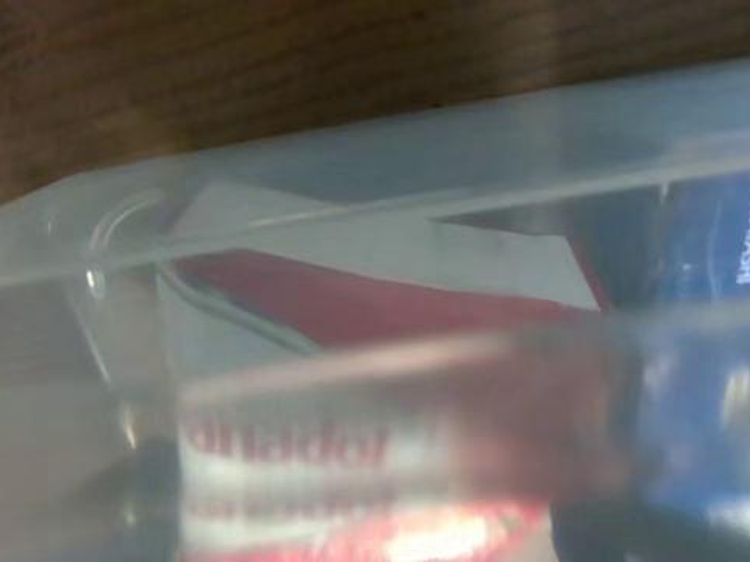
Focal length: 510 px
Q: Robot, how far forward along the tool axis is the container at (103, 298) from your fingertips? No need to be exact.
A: About 3 cm
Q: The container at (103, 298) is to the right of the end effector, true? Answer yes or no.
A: No
